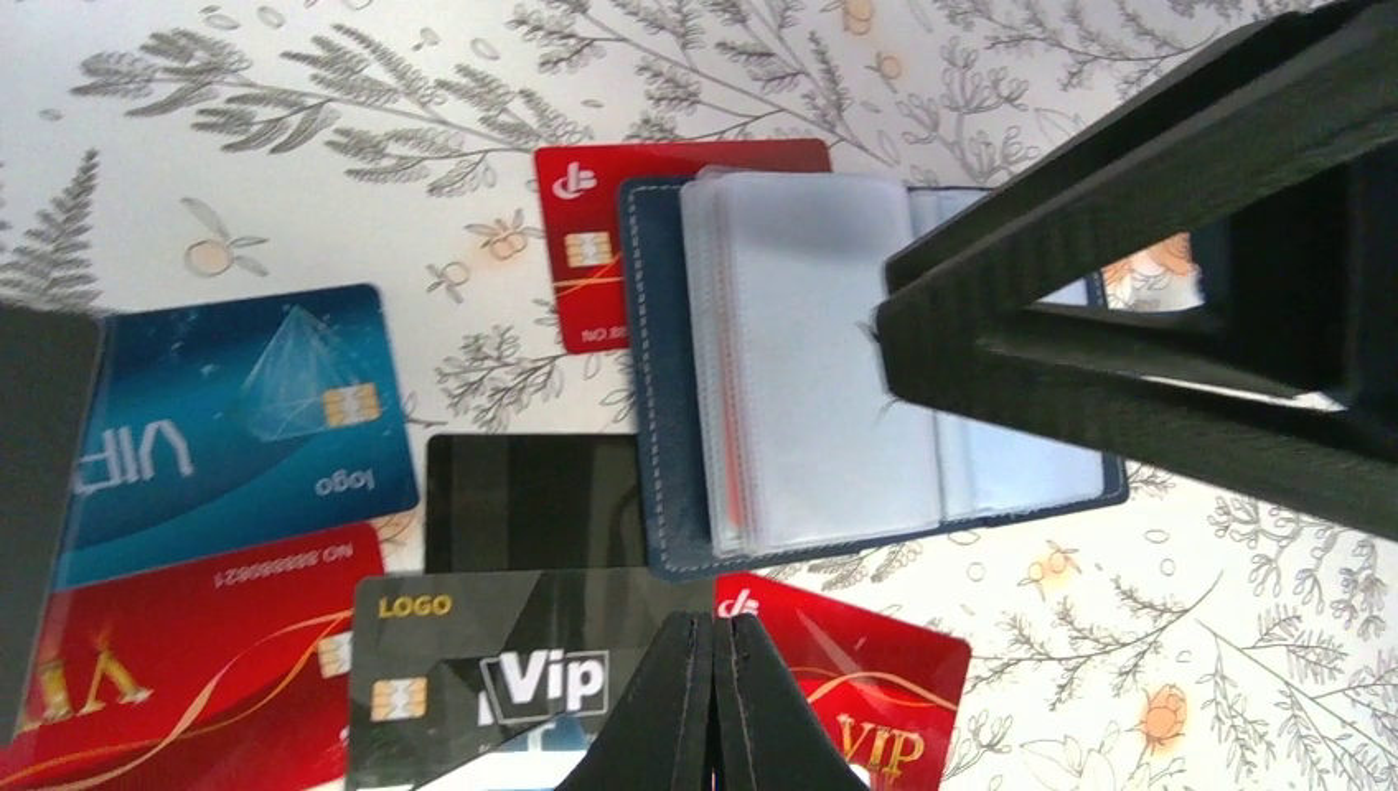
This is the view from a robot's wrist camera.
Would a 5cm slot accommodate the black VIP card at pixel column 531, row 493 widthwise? Yep
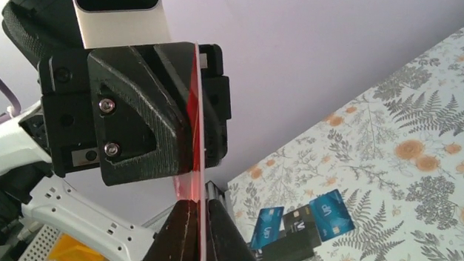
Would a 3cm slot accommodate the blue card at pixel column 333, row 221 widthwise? Nope
